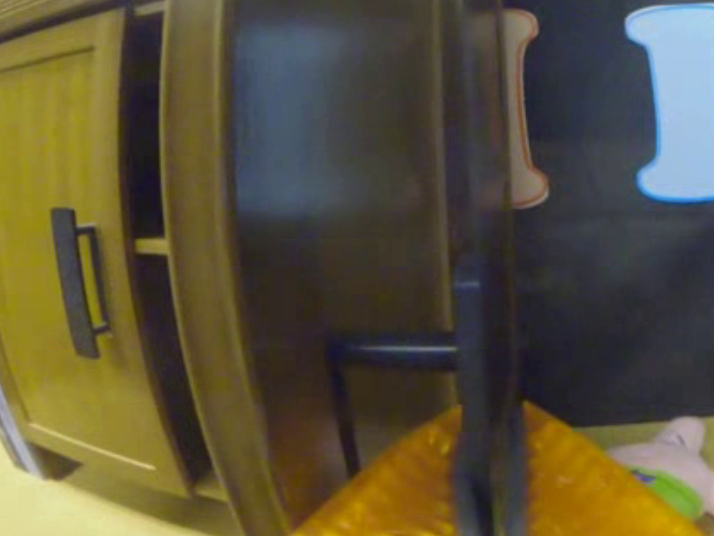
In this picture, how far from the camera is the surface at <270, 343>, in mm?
That's 120 millimeters.
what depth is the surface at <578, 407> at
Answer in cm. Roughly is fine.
I'd estimate 73 centimeters.
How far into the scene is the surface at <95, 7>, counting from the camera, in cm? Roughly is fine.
Looks like 41 centimeters.
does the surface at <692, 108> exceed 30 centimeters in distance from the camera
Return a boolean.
True
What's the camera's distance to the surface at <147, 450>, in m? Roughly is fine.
Its depth is about 0.50 meters.
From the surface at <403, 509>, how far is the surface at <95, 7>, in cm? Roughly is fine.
I get 51 centimeters.
